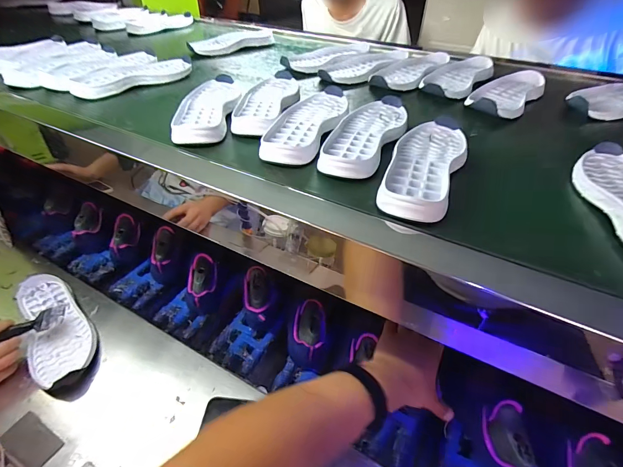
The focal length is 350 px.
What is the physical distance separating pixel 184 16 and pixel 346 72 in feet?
2.392

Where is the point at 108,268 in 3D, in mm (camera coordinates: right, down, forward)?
(-486, 84, 830)

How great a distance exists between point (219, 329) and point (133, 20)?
0.911 meters

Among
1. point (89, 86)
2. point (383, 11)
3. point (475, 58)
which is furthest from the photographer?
point (383, 11)

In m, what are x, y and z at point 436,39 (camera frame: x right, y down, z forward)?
(0.612, -0.947, 1.691)

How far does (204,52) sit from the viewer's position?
79.3cm

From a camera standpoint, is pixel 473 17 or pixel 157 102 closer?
pixel 157 102

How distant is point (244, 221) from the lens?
82.9 centimetres

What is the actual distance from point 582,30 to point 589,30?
0.019 m

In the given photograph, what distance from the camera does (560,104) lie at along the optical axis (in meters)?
0.611

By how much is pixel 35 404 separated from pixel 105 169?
2.297 feet

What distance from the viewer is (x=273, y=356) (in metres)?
0.643

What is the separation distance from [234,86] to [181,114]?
0.167 metres

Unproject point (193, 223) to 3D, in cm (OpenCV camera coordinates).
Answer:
(-28.3, -2.5, 83.5)

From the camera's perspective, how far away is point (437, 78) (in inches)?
26.56

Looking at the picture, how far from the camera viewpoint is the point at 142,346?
4.111ft

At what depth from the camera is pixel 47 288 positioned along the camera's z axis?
2.335 feet

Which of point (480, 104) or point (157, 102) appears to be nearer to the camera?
point (480, 104)

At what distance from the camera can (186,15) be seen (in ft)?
3.668

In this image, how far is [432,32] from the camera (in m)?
1.665

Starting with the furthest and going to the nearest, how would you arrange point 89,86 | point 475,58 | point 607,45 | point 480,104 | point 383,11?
point 383,11 → point 607,45 → point 475,58 → point 89,86 → point 480,104

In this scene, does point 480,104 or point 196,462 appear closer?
point 196,462

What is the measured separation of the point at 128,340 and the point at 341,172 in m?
1.125
